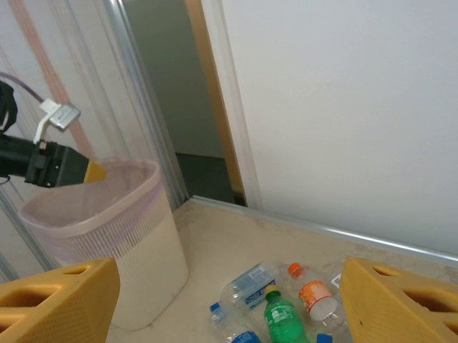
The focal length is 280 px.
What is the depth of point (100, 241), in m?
0.482
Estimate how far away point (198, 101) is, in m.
2.940
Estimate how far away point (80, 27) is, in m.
0.746
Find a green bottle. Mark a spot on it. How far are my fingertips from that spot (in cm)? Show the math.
Where the fingertips would meet: at (229, 271), depth ≈ 9.4 cm
Green bottle: at (283, 321), depth ≈ 48.3 cm
Ahead = object depth − fingertip depth = 48.3 − 9.4 = 38.9 cm
Right of the fingertips ≈ 9.7 cm
Down from the fingertips ≈ 22.9 cm
Straight-line distance = √(ahead² + right² + down²) = √(38.9² + 9.7² + 22.9²) = 46.2 cm
